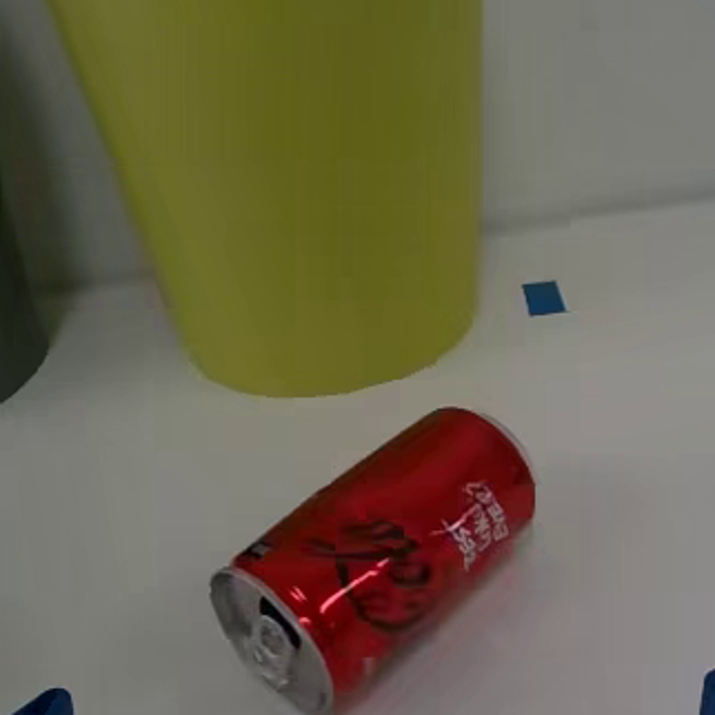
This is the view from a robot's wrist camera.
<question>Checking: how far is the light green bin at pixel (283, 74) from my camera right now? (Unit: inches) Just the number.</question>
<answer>12.9</answer>
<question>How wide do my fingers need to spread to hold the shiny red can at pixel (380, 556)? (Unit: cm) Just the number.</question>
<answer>5.7</answer>
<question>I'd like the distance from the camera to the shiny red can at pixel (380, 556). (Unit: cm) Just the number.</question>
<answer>25.3</answer>
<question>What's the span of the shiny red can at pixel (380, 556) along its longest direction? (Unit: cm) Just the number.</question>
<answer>11.2</answer>
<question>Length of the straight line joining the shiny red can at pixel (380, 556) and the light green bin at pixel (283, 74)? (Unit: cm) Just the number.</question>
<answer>19.2</answer>
